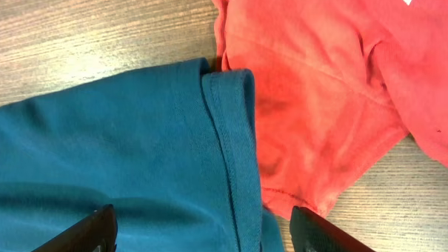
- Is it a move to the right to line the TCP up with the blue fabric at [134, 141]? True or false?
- False
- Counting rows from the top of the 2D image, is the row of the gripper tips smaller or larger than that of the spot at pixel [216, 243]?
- The row number is smaller for the gripper tips.
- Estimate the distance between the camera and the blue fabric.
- The distance from the camera to the blue fabric is 0.193 m.
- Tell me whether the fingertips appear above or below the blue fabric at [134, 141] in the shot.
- The fingertips appear below the blue fabric at [134, 141] in the shot.
